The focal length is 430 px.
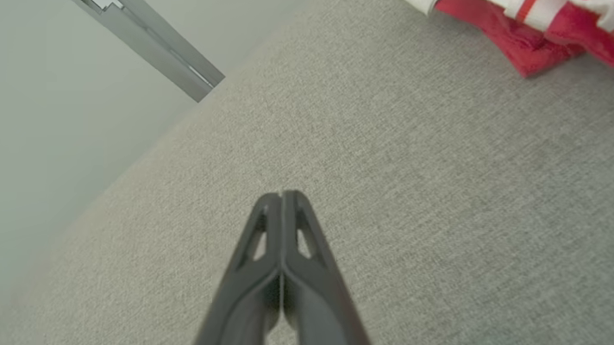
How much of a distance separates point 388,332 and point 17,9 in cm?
67.9

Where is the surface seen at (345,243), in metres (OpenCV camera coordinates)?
(0.018, 0.033, 0.200)

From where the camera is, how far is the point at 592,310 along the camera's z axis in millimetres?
136

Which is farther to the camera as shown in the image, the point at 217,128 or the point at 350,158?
the point at 217,128

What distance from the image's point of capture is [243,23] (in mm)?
680

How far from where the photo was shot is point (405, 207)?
192mm

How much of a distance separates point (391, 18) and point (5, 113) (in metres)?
0.68

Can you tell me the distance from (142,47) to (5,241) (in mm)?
524

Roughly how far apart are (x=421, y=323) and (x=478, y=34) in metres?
0.15

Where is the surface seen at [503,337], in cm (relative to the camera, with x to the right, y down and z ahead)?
(6.5, 5.5, 14.6)

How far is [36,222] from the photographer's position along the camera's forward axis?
2.646 ft

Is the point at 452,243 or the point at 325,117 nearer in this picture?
the point at 452,243

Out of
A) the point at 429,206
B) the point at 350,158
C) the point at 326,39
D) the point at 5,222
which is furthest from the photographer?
the point at 5,222

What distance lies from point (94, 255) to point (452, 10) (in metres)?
0.34

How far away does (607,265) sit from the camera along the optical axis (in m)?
0.14

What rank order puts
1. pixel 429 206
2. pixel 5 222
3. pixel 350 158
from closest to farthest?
pixel 429 206, pixel 350 158, pixel 5 222

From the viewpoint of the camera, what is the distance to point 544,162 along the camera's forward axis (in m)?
0.17

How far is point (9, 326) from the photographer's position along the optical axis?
0.41 metres

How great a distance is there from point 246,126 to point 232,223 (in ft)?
0.28

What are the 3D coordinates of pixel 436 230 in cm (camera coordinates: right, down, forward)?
(5.2, 2.4, 17.8)

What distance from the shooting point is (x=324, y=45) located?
31.2 cm

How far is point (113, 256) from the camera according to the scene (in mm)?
337

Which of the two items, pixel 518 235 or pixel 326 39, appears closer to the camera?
pixel 518 235
